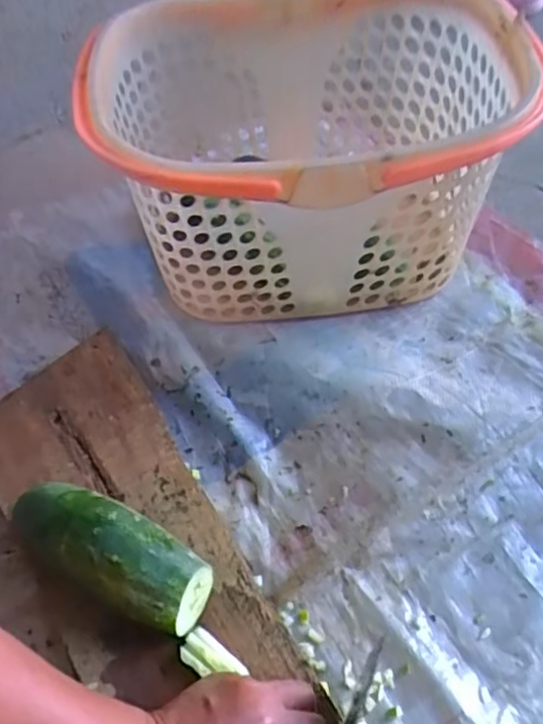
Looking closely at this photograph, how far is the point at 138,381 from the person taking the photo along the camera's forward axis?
626 millimetres

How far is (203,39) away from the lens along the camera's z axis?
714 mm

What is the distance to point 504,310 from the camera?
678mm

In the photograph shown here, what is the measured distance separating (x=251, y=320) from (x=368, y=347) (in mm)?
131

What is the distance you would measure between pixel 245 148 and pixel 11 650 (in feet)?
2.072

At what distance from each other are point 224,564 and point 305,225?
0.966ft

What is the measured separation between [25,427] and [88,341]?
11.2 cm

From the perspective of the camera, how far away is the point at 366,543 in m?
0.524

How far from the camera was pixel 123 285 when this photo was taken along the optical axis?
2.377ft

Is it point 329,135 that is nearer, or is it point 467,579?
point 467,579

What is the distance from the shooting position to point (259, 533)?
1.809 feet

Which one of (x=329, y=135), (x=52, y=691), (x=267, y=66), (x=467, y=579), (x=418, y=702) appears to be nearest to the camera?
(x=52, y=691)

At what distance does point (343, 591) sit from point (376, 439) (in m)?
0.134

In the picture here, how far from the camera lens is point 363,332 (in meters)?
0.677

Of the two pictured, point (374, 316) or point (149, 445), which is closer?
point (149, 445)

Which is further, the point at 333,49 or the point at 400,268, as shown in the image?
the point at 333,49

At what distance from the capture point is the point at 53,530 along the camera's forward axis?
1.554ft

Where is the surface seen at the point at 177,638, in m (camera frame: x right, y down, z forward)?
(-0.070, 0.206, 0.475)

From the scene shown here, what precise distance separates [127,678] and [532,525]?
34.8 centimetres

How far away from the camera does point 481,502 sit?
550mm

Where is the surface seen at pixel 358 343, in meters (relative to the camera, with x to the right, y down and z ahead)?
(0.090, -0.019, 0.662)

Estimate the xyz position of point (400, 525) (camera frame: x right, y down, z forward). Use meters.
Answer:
(0.108, 0.137, 0.538)

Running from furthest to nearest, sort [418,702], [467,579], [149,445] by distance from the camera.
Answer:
[149,445] → [467,579] → [418,702]
